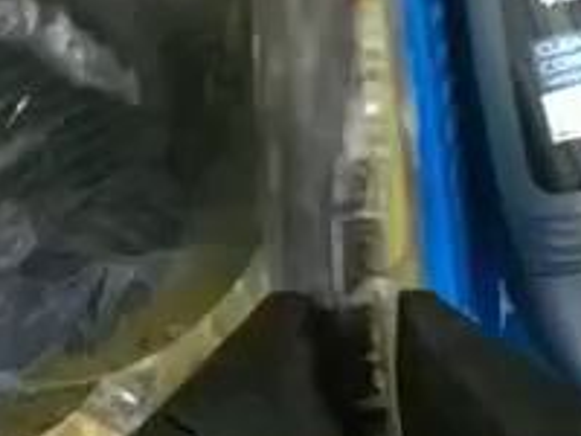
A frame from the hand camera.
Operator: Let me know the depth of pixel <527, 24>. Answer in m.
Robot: That's 0.169 meters.
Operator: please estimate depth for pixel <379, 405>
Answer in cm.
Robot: The depth is 10.1 centimeters.
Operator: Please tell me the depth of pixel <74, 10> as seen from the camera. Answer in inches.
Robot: It's 5.8 inches away.
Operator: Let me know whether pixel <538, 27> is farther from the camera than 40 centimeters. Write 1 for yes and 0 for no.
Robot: 0
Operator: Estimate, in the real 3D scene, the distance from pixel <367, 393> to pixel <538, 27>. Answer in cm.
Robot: Roughly 9.3 centimeters in a straight line.
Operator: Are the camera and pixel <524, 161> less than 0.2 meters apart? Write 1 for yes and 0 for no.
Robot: 1
